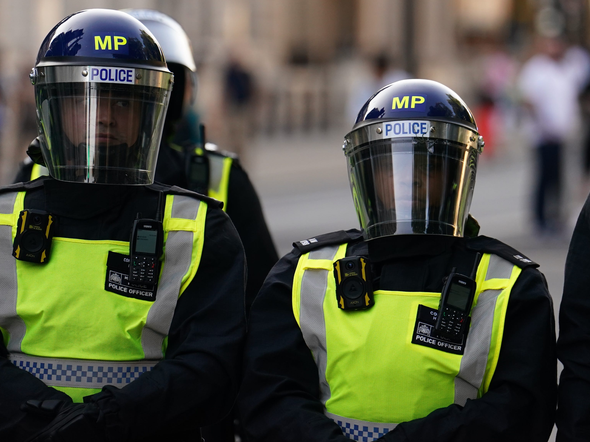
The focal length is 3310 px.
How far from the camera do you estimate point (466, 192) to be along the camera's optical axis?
26.2 feet

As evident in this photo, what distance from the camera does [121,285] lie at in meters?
7.56

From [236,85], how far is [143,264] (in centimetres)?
4402

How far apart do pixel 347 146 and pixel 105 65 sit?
0.66 m

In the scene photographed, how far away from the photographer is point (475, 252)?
7.71 m

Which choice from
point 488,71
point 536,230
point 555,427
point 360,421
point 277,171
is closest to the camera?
point 360,421

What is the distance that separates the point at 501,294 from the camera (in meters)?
7.54

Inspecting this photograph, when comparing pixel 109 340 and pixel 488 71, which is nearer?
pixel 109 340

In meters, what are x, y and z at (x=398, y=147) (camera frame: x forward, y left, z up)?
(7.88, -0.25, 0.17)

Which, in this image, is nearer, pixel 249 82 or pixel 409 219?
pixel 409 219

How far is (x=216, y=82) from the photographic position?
230 ft

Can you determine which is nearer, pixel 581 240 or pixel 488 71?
pixel 581 240

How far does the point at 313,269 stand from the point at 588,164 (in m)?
25.9

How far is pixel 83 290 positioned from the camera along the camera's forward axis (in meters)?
7.55

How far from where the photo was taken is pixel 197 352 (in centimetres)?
747

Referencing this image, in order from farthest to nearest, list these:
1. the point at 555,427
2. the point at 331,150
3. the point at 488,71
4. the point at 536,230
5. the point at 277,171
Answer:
1. the point at 488,71
2. the point at 331,150
3. the point at 277,171
4. the point at 536,230
5. the point at 555,427

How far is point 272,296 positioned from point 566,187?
1227 inches

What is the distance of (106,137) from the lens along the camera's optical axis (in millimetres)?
7942

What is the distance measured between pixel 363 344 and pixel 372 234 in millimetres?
440

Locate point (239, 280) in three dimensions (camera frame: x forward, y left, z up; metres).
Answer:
(7.75, 0.13, -0.14)

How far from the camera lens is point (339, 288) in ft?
24.8

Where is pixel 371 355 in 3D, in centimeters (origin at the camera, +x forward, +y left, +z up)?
(747, -17, -30)

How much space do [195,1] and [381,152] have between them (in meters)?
67.8
